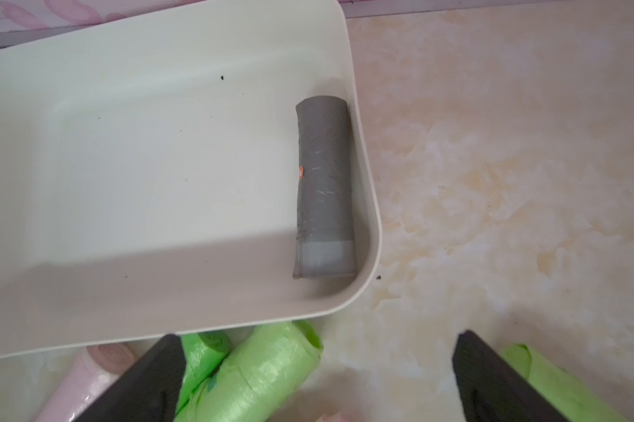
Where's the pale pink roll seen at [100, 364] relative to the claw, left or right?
left
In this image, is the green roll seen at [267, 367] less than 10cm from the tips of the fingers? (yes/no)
no
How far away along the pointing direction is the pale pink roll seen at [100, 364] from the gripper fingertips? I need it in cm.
9.6
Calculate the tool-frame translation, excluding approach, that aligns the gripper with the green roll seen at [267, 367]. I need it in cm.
left: 3.5; down: 12.9
